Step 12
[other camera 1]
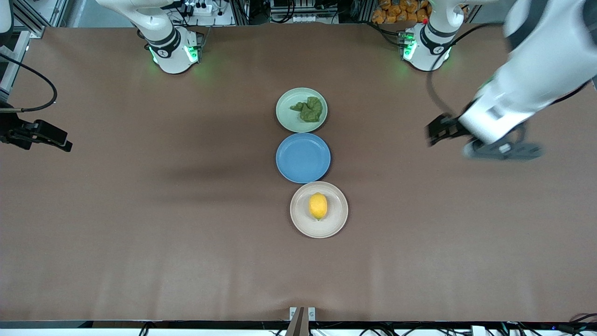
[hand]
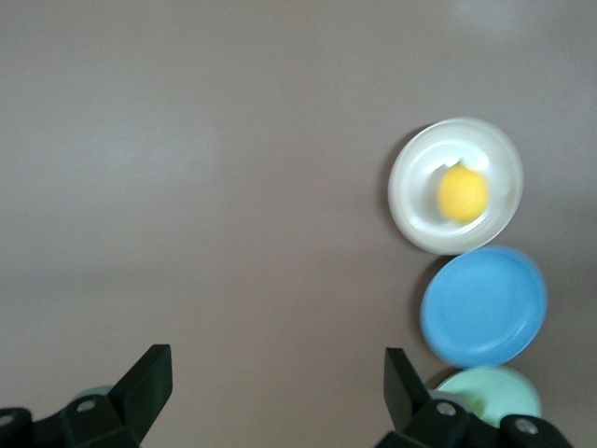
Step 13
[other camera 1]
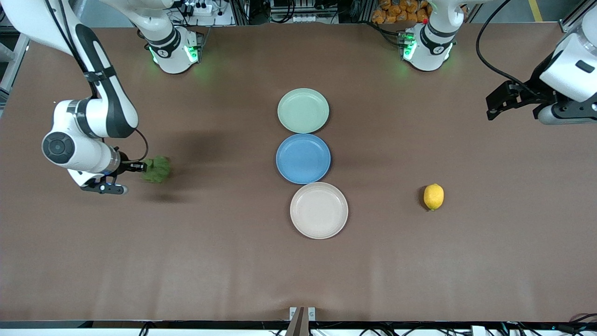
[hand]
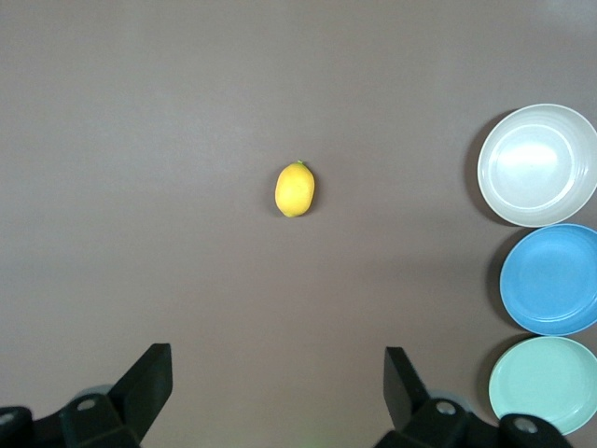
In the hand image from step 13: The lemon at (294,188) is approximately 63 millimetres in width.
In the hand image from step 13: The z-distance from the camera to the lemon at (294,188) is 572 millimetres.
